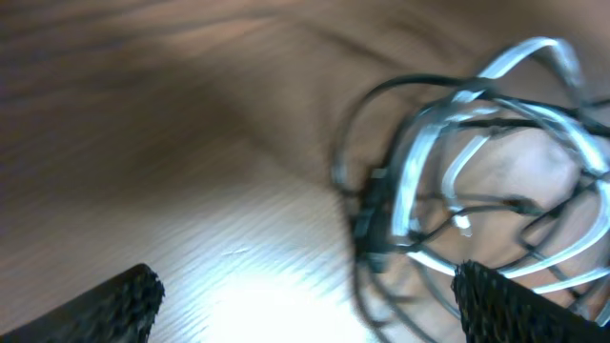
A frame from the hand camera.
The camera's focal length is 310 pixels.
<question>I need to know: is the point at (247, 308) over 400 millimeters from the camera?</question>
<answer>no</answer>
<question>I need to know: is the point at (367, 284) over 500 millimeters from the camera?</question>
<answer>no</answer>
<question>I need to know: is the point at (457, 291) over 51 millimeters from the camera?</question>
<answer>yes</answer>
<question>I need to know: is the point at (465, 314) over 200 millimeters from the camera?</question>
<answer>no</answer>
<question>I need to know: is the point at (151, 188) over 400 millimeters from the camera?</question>
<answer>no</answer>
<question>I need to know: is the point at (516, 320) over 33 millimeters from the camera?</question>
<answer>yes</answer>
<question>Report the depth value at the point at (550, 93).</question>
<answer>around 283 millimeters</answer>
<question>How far is the point at (247, 308) from the point at (516, 320)?</question>
<answer>around 140 millimeters</answer>
